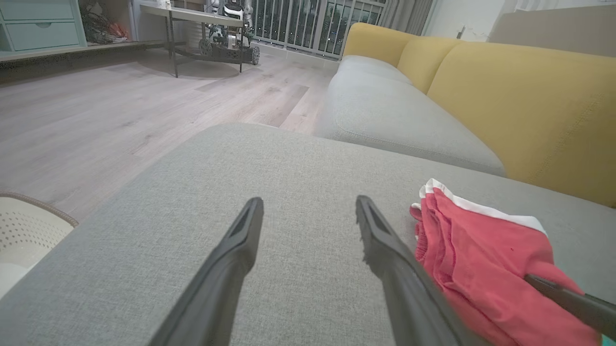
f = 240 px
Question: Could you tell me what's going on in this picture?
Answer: A gripper's two dark fingers reach over a grey sofa seat where a crumpled piece of fabric lies, with a wood-look floor and furniture in the background.

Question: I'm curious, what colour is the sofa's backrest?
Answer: The sofa's backrest is yellow.

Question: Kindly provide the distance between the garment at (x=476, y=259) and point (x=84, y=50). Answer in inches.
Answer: About 96.7 in

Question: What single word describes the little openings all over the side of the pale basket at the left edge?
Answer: Perforated

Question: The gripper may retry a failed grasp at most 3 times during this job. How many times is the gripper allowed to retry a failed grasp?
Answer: It may retry a failed grasp up to 3 times.

